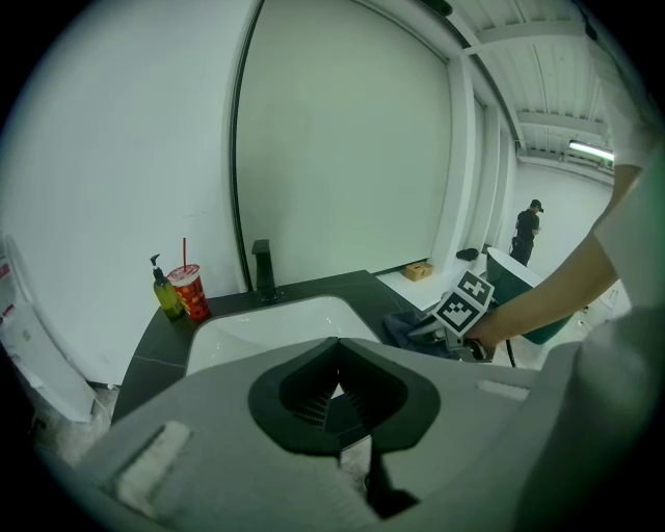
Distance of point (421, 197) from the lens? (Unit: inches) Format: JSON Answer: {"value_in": 39.2}
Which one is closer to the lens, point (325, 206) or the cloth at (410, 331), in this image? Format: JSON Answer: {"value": "cloth at (410, 331)"}
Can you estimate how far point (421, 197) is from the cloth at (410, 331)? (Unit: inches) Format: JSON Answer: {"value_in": 40.4}
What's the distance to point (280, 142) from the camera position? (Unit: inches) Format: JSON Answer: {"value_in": 20.7}
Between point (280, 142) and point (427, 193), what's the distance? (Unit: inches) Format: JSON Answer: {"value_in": 40.8}
